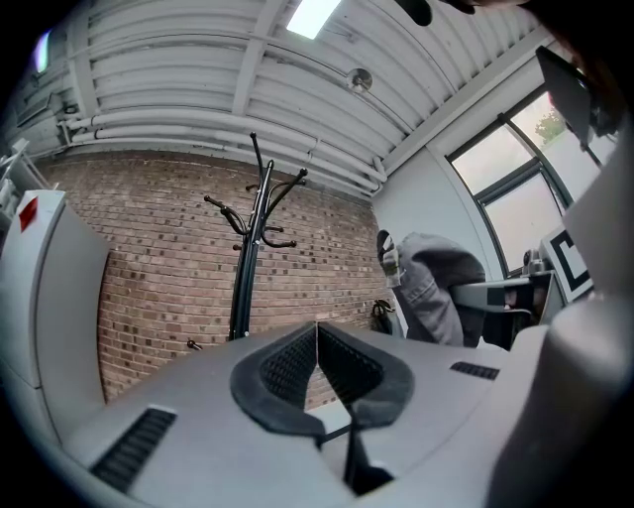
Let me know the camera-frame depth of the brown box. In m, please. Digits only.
not in this picture
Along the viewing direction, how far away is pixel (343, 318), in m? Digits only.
1.23
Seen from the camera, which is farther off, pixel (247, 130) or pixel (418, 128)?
pixel (418, 128)
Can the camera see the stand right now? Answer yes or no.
yes
